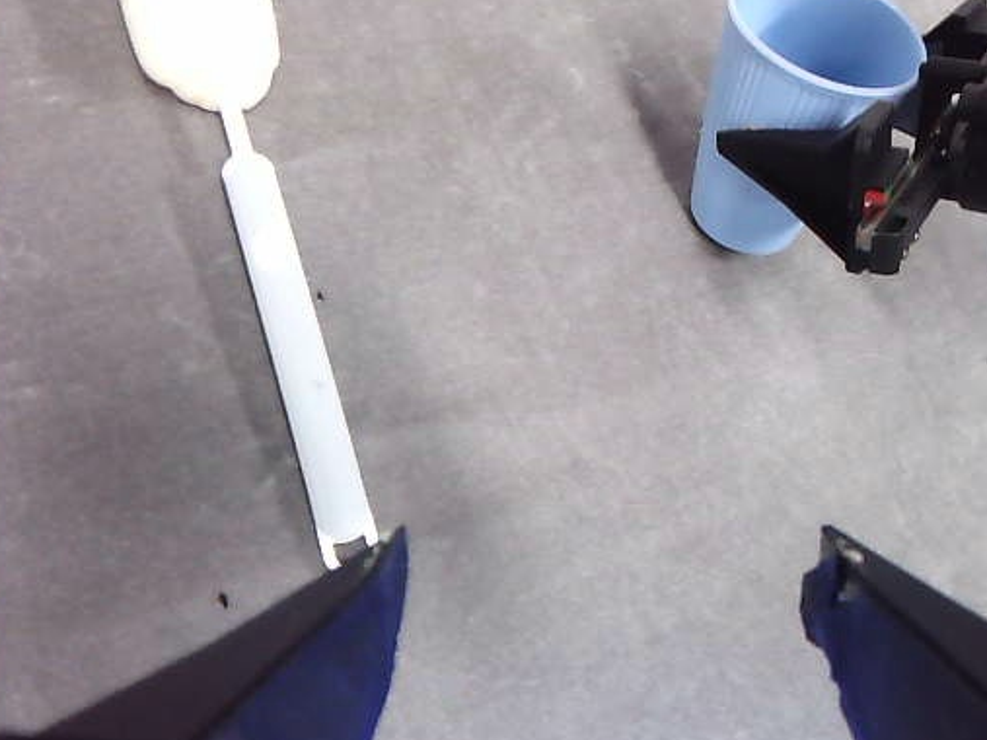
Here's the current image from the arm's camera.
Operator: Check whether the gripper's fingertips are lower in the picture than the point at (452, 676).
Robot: No
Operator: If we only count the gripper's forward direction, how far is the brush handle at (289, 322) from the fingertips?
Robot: 19.8 cm
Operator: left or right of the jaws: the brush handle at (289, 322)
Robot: Left
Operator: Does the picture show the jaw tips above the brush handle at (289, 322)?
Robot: No
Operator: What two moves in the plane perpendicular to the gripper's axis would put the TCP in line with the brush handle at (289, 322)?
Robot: Left by 11.9 cm, down by 2.2 cm
